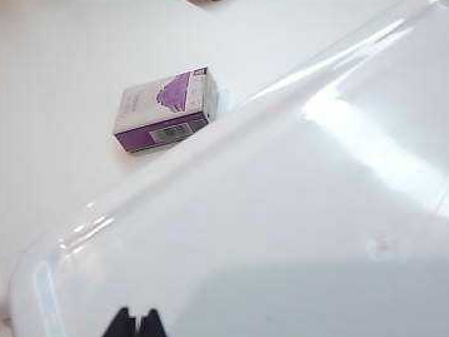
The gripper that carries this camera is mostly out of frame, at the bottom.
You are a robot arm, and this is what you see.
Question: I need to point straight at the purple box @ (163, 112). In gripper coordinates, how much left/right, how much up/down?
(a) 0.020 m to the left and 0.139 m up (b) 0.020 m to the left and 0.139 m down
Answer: (b)

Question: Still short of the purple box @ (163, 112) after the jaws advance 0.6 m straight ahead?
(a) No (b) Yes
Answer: (a)

